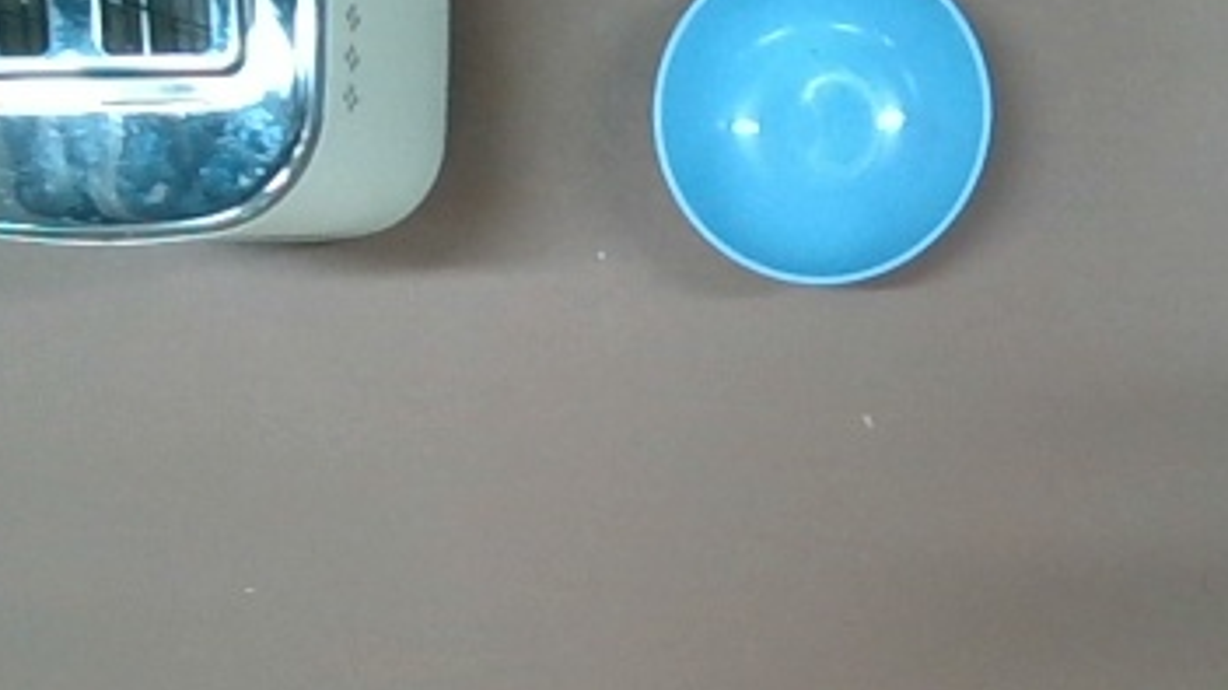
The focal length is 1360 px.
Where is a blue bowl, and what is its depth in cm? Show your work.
Position in the image: (823, 89)
Endpoints: (655, 112), (988, 112)
Apparent size = 988 - 655 = 333 px
Physical size ≈ 13.7 cm
Depth = focal length * physical size / apparent size = 1360 * 13.7 / 333 = 56.0 cm
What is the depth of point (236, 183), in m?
0.433
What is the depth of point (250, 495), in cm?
62.6
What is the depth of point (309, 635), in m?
0.635
